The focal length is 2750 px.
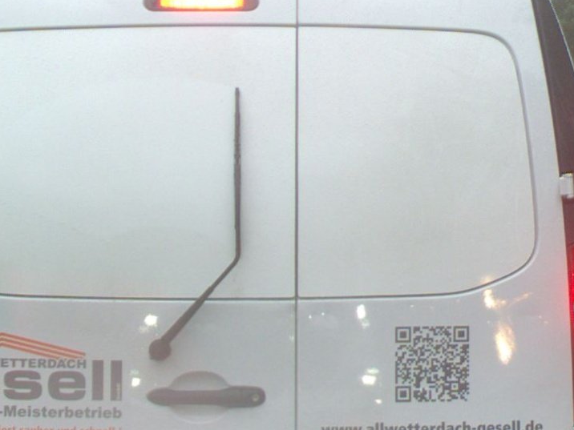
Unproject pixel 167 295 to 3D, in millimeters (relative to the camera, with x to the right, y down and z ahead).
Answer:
(-239, 160, 5501)

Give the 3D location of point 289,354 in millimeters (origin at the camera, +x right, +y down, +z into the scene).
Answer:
(6, 277, 5514)

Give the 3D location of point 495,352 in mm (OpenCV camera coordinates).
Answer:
(416, 275, 5500)

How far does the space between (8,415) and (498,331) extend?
0.99m

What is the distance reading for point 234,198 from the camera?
551 centimetres

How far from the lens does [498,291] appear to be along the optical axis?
550 centimetres

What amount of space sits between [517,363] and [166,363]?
2.30ft

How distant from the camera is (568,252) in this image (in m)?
5.52

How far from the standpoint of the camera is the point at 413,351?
5507 mm

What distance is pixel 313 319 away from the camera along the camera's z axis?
5493 millimetres

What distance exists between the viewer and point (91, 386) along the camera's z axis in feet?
18.2

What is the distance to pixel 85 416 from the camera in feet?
18.1

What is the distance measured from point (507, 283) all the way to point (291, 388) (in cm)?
48

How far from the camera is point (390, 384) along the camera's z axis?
5.51 meters

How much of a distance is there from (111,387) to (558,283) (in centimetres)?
92

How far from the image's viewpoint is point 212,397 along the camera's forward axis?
5508 millimetres

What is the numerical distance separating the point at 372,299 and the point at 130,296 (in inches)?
19.1
